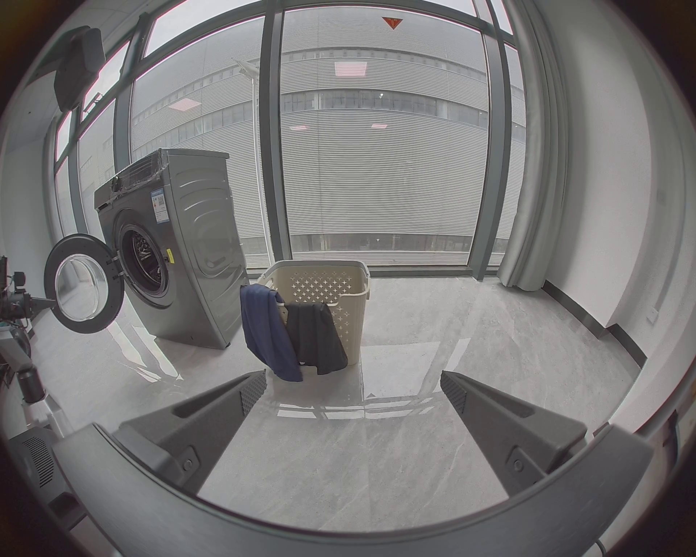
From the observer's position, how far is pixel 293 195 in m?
1.175

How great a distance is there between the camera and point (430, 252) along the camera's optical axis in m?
1.404

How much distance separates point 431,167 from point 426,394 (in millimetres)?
1301

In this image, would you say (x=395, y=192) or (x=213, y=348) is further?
(x=395, y=192)

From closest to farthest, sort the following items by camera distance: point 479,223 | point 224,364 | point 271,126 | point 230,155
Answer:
point 224,364, point 271,126, point 230,155, point 479,223

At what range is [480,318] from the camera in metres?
0.935

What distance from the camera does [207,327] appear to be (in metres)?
0.664

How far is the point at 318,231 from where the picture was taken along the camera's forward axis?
1303 mm

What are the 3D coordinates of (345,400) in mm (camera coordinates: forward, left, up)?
(583, 10, -428)

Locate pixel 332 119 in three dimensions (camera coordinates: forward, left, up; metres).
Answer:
(0.946, 0.098, 0.975)

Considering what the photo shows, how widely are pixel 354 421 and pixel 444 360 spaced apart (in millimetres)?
453

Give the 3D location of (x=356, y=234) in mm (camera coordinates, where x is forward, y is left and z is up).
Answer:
(1321, -55, 309)

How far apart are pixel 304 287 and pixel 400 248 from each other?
2.823ft

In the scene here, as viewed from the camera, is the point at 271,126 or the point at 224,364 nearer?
the point at 224,364

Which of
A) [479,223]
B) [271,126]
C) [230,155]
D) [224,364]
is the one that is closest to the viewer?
[224,364]

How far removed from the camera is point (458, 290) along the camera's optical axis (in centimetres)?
121.0

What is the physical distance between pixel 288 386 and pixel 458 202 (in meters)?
1.527

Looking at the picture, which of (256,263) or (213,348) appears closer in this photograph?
(213,348)

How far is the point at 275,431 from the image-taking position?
471mm

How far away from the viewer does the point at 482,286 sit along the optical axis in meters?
1.253

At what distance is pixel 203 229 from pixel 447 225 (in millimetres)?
1494

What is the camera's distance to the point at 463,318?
3.102ft

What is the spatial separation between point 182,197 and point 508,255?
189.1 cm
